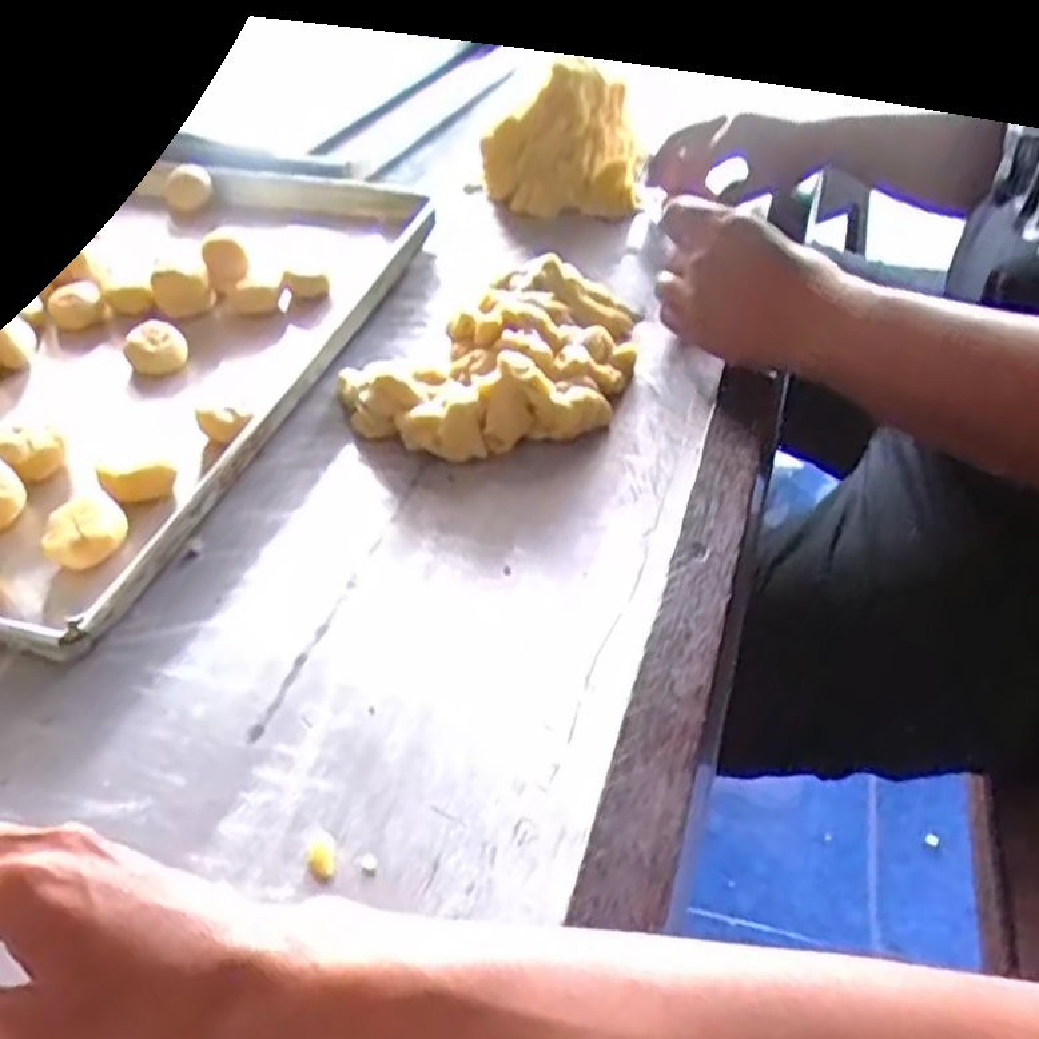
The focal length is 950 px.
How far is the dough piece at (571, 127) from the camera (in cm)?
78.8
